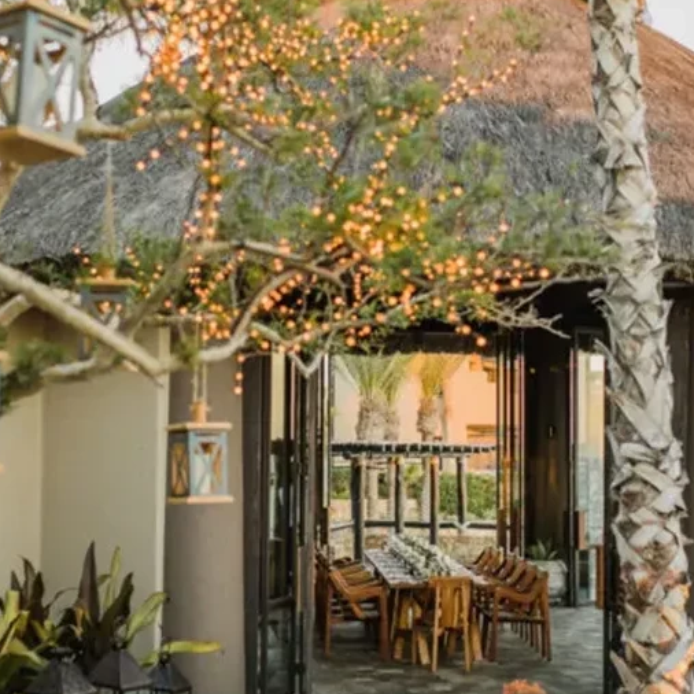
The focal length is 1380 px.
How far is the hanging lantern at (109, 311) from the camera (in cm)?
507.8
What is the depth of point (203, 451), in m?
4.79
